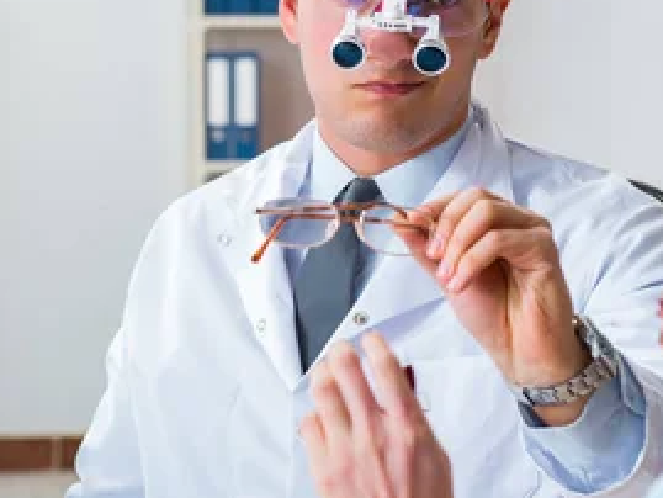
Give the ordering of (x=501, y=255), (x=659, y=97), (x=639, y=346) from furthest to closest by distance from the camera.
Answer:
(x=659, y=97), (x=639, y=346), (x=501, y=255)

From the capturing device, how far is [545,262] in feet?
4.35

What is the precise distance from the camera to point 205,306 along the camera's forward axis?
5.97 feet

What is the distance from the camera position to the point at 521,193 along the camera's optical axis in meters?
1.87

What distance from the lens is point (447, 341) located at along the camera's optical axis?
5.81ft

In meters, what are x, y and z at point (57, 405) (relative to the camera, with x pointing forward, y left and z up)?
(4.79, 0.81, -0.46)

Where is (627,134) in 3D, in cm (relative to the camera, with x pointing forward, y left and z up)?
(485, -88, 34)

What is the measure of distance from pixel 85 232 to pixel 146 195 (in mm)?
213

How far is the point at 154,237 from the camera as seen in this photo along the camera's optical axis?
192 centimetres

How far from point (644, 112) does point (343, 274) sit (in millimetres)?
3104

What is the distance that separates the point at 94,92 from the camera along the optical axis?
15.4ft

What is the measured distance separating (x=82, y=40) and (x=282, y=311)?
3068 mm

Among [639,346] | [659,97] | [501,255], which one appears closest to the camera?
[501,255]

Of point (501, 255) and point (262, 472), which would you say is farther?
point (262, 472)

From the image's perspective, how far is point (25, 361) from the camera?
4.76 m

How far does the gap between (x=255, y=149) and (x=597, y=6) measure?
1163 millimetres

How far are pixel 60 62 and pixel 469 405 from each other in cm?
318

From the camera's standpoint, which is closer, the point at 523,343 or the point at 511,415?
the point at 523,343

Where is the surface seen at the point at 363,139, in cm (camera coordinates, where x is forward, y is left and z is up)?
(184, -4, 12)

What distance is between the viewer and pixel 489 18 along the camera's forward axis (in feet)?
6.09

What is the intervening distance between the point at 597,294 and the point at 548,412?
39cm

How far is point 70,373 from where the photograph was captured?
480 centimetres

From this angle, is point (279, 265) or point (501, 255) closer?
point (501, 255)
